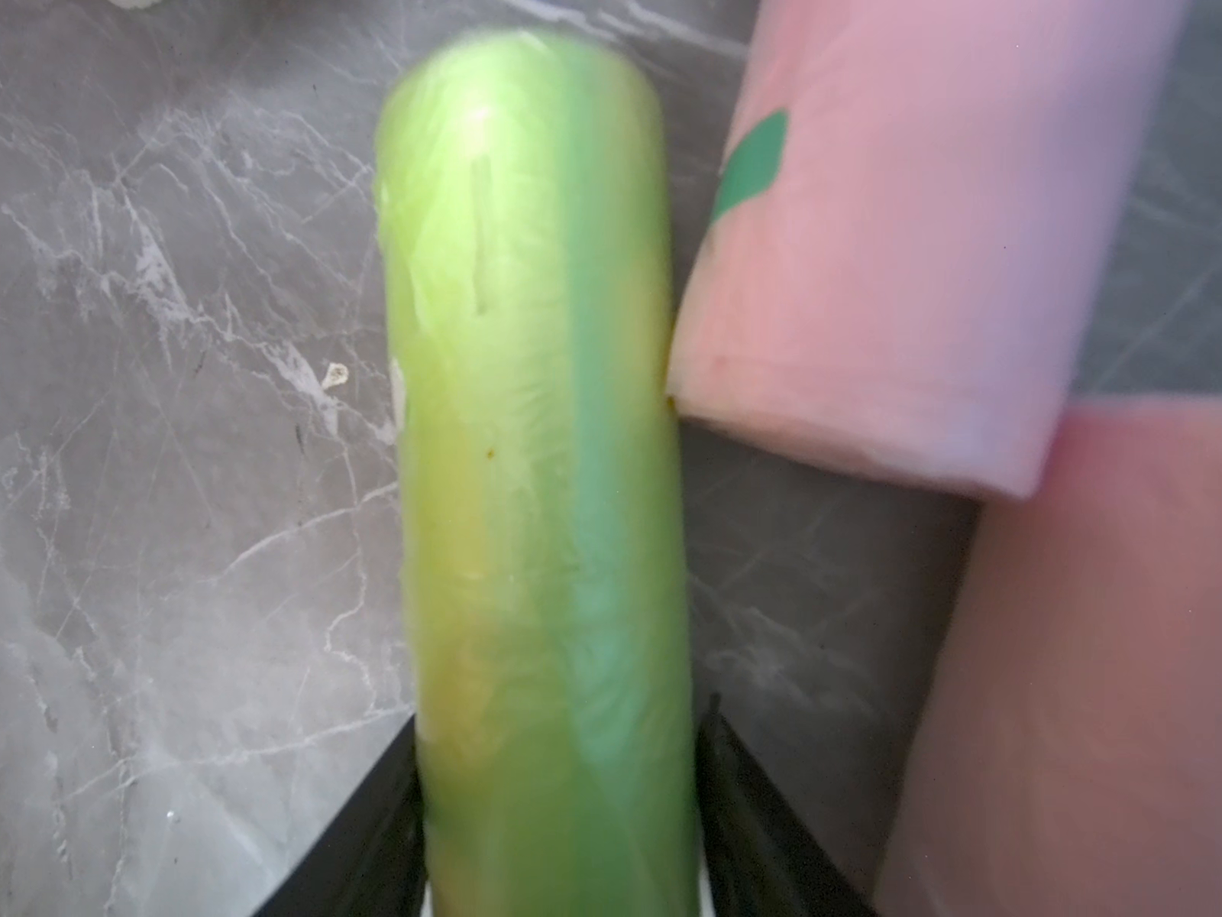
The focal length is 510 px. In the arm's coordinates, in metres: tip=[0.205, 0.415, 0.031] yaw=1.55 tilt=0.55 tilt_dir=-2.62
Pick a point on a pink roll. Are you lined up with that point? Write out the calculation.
Pink roll: pixel (901, 262)
Spot straight below the gripper: (567, 741)
Gap right in the image ≈ 0.047 m
Gap up in the image ≈ 0.070 m
Image right, in the arm's axes = (cos(yaw), sin(yaw)) = (cos(1.55), sin(1.55)) = (0.021, 1.000)
Image up, in the arm's axes = (-sin(yaw), cos(yaw)) = (-1.000, 0.021)
Move = gap right × image right + gap up × image up = 0.047 × (0.021, 1.000) + 0.070 × (-1.000, 0.021) = (-0.069, 0.048) m
New position = tip + move = (0.205, 0.415) + (-0.069, 0.048) = (0.136, 0.463) m
Distance to move = √((-0.069)² + 0.048²) = 0.084 m
Lined up (within 0.02 m)? 0.084 ≥ 0.02, so no
